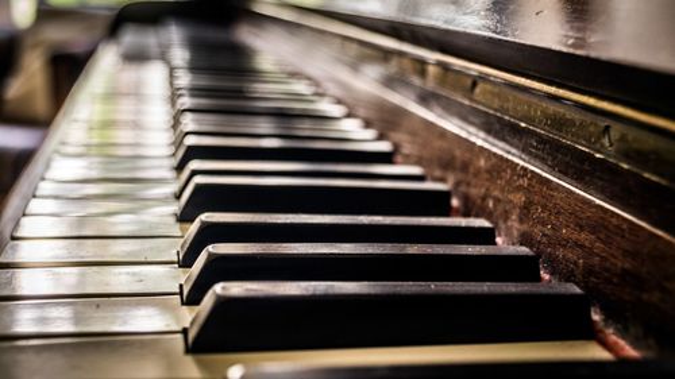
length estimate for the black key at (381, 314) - 3.6 inches
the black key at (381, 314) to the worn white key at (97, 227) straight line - 4.5 inches
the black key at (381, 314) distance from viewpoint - 10.7 inches
